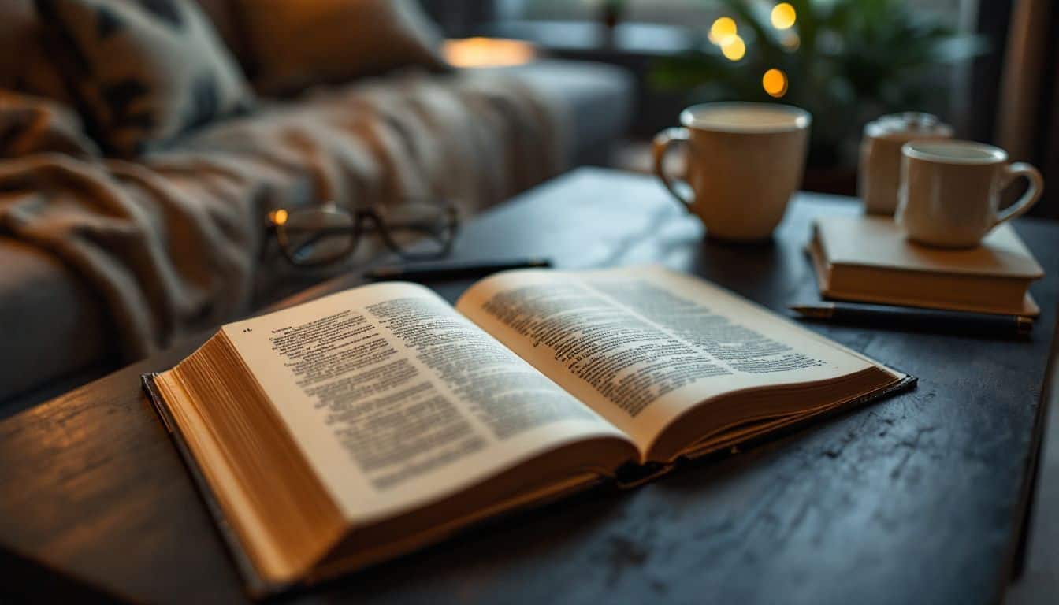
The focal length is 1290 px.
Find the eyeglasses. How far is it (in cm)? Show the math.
Pixel: (351, 228)
Endpoints: (273, 232), (456, 226)
Apparent size = √((456 − 273)² + (232 − 226)²) = 183 px
Physical size ≈ 12.1 cm
Depth = focal length × physical size / apparent size = 1290 × 12.1 / 183 = 85.3 cm
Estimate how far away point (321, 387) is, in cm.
57.3
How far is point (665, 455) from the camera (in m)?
0.57
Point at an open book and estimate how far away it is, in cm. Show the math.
Pixel: (479, 406)
Endpoints: (182, 448), (902, 374)
Apparent size = √((902 − 182)² + (448 − 374)²) = 724 px
Physical size ≈ 32.3 cm
Depth = focal length × physical size / apparent size = 1290 × 32.3 / 724 = 57.6 cm
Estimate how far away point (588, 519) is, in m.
0.54
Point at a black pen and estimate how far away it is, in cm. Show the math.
Pixel: (918, 319)
Endpoints: (791, 309), (1031, 328)
Apparent size = √((1031 − 791)² + (328 − 309)²) = 241 px
Physical size ≈ 13.0 cm
Depth = focal length × physical size / apparent size = 1290 × 13.0 / 241 = 69.6 cm
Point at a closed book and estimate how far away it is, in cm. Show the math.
Pixel: (923, 267)
Endpoints: (808, 250), (1039, 278)
Apparent size = √((1039 − 808)² + (278 − 250)²) = 233 px
Physical size ≈ 13.3 cm
Depth = focal length × physical size / apparent size = 1290 × 13.3 / 233 = 73.6 cm
